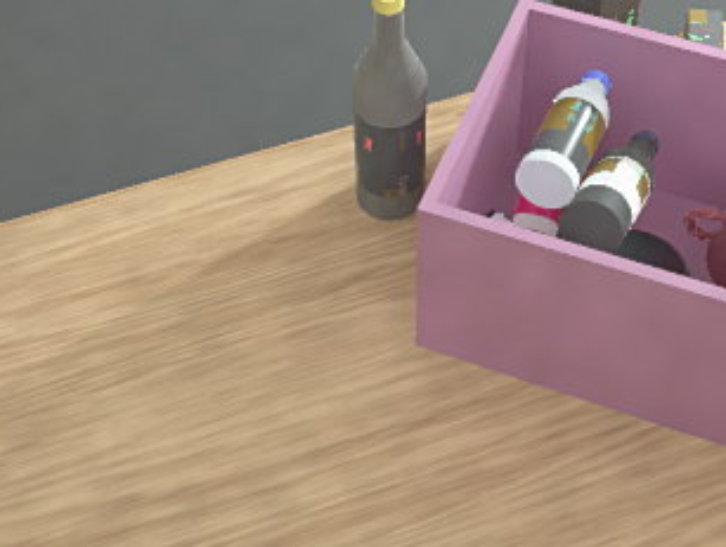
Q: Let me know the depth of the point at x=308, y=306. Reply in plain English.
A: The point at x=308, y=306 sits about 147 cm away.
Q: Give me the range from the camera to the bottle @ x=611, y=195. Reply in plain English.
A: I'd say 128 cm.
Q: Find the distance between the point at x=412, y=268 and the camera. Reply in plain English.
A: It's about 149 cm away.
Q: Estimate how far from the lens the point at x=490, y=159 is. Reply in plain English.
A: Around 145 cm.
